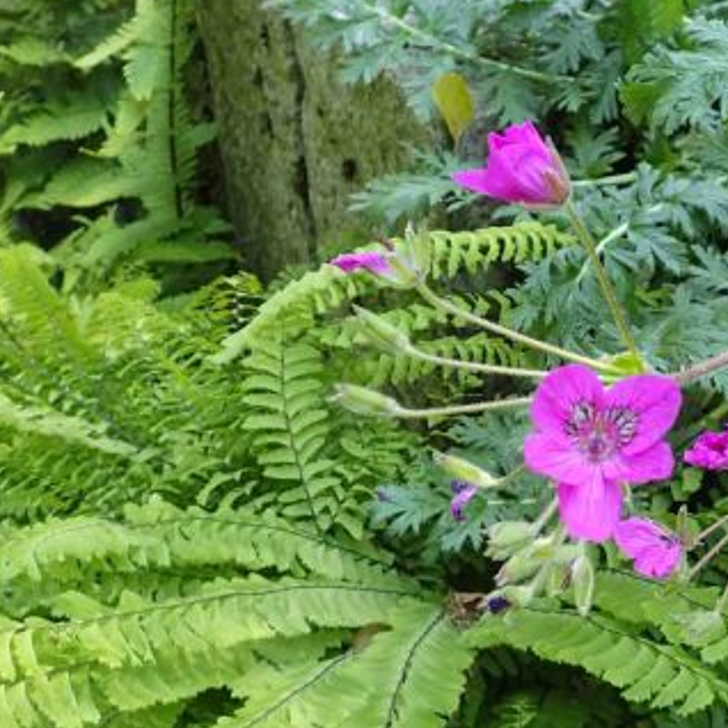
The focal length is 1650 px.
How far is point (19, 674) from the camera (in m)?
0.526
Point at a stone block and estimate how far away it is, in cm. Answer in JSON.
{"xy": [282, 67], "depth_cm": 79.1}
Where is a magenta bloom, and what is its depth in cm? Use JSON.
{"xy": [598, 442], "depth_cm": 39.0}
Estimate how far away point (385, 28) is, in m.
0.625
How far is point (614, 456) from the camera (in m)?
0.387
